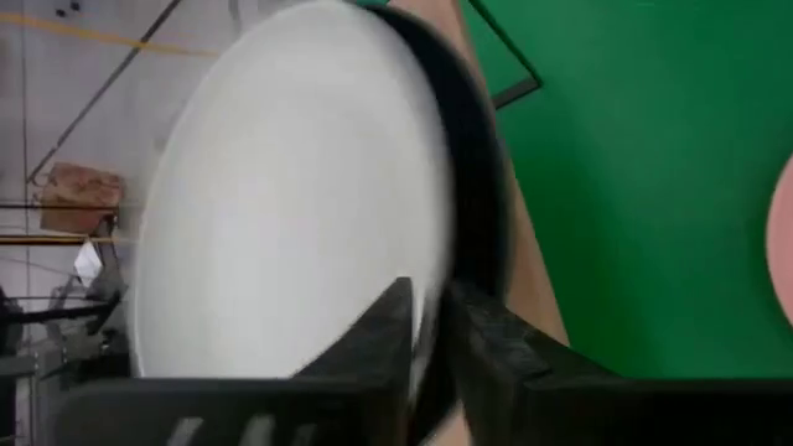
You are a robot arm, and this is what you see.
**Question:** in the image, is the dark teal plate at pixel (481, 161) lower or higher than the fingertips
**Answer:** The dark teal plate at pixel (481, 161) is higher in the image.

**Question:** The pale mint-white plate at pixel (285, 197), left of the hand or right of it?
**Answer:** Should be left.

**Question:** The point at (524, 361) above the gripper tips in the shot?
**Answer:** No.

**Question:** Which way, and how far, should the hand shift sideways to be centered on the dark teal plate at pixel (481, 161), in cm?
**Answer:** Maybe 1.3 cm to the right.

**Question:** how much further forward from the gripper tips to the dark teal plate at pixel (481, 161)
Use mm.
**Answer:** 16 mm more.

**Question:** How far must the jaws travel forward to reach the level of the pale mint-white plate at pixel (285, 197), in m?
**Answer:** That'd be 0.074 m.

